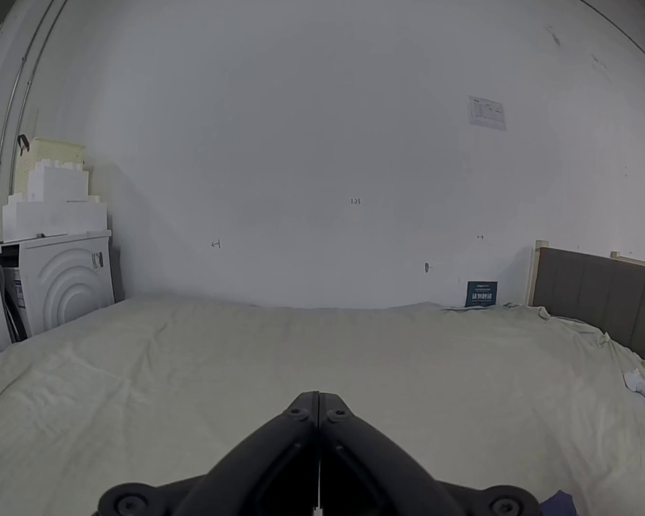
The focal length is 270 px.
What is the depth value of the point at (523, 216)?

It's about 114 cm away.

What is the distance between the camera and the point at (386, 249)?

It's roughly 119 cm from the lens.

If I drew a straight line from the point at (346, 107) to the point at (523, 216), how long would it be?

Straight line: 102 cm.

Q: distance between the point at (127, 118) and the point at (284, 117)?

Somewhere around 94 cm.

